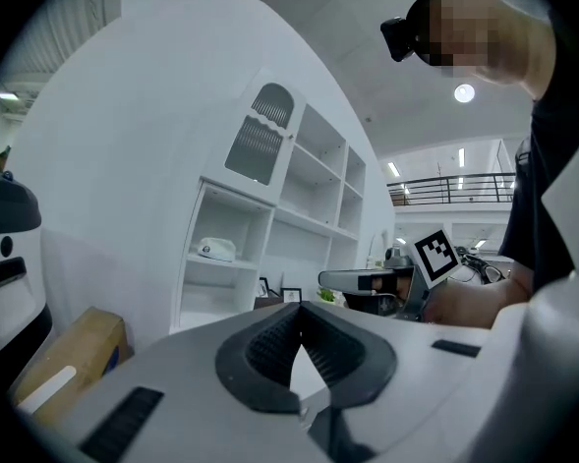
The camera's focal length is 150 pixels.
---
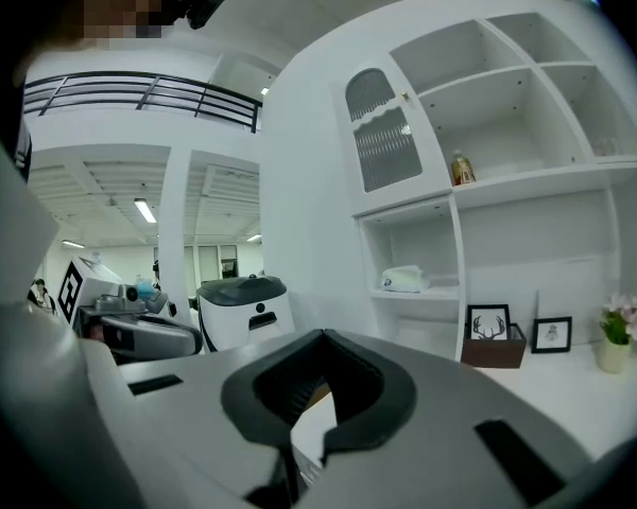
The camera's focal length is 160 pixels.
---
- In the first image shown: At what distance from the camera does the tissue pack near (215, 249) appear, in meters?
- 0.481 m
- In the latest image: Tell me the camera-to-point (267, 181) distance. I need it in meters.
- 1.581 m
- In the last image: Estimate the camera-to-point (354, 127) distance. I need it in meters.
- 0.465 m
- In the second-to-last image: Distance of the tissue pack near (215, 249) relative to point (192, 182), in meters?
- 0.238 m
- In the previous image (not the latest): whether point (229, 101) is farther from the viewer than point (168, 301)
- yes
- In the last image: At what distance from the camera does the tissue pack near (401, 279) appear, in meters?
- 0.424 m
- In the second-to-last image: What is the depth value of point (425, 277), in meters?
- 0.133 m
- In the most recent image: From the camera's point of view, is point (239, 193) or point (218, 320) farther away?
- point (239, 193)
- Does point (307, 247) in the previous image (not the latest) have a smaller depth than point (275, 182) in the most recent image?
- yes
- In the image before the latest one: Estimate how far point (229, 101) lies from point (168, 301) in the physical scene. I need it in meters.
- 0.835 m
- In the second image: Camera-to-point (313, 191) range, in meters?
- 1.039 m
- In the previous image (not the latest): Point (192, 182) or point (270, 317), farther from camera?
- point (192, 182)
